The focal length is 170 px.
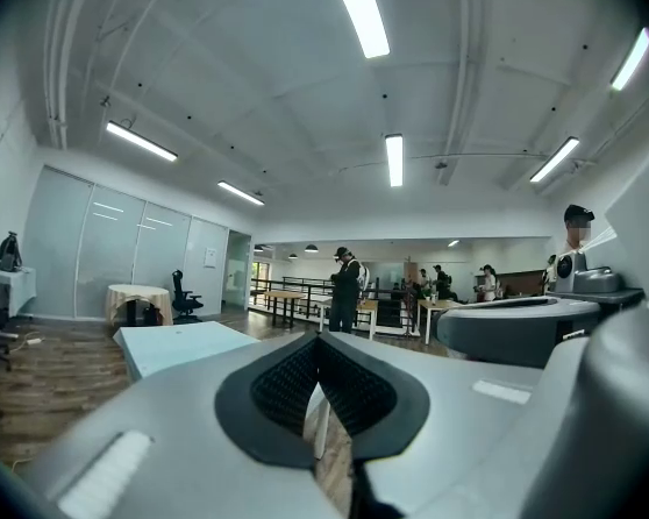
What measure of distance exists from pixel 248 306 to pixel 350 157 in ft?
16.593

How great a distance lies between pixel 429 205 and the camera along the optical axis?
3560mm

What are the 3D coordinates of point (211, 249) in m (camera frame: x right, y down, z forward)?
(-2.819, -0.217, 3.882)

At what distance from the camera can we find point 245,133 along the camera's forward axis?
102.48 inches

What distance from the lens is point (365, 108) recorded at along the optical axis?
2059mm

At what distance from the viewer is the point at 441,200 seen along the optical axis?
3.466 meters

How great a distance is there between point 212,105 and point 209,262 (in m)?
3.394

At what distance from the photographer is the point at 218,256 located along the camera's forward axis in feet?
13.396

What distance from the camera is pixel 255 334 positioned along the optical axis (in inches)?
121.96

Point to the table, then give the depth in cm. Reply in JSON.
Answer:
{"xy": [173, 346], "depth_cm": 78.3}

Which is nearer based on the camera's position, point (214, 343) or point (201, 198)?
point (214, 343)

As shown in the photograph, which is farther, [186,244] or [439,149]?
[186,244]

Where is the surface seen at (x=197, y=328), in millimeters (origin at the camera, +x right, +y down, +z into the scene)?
(-991, 560, 1150)

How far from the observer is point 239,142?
111.39 inches

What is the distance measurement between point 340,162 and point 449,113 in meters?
2.289

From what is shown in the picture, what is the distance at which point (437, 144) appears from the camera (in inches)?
98.50

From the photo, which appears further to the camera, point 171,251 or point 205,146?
point 171,251

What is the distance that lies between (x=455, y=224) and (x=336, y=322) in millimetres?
3280
